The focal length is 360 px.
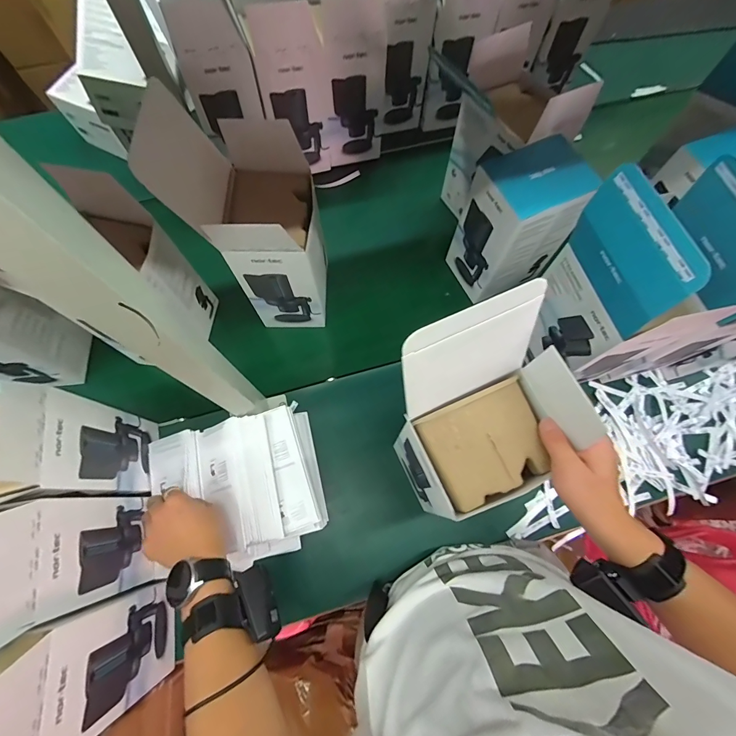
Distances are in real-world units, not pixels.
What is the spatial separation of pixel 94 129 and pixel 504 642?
1.12 m

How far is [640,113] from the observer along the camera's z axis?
69.6 cm

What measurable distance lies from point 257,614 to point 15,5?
6.920ft

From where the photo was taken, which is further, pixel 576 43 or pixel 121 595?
pixel 576 43

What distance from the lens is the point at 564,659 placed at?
0.28 metres

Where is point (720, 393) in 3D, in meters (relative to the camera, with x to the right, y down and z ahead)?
(0.623, 0.045, 0.643)

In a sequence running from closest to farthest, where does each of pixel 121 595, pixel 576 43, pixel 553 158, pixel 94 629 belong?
pixel 94 629, pixel 121 595, pixel 553 158, pixel 576 43

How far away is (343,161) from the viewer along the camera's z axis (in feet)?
2.69

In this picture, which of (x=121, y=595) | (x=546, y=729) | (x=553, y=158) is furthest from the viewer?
(x=553, y=158)

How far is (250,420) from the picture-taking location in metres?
0.56

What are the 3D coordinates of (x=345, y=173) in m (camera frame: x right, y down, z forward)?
(-0.053, -0.455, 0.850)

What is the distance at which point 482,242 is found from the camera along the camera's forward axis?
60.8 cm

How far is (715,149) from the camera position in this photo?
630 millimetres

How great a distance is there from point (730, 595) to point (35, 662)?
0.62 m

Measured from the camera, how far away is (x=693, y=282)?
0.32 metres

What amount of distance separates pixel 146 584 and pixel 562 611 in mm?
513

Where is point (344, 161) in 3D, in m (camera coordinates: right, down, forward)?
(-0.053, -0.466, 0.818)

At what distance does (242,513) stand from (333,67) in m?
0.75

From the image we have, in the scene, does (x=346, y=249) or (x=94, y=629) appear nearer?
(x=94, y=629)

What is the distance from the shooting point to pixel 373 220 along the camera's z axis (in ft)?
3.81

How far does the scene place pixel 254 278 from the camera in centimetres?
54.7

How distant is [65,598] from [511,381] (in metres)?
0.53

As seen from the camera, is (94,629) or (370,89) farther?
(370,89)
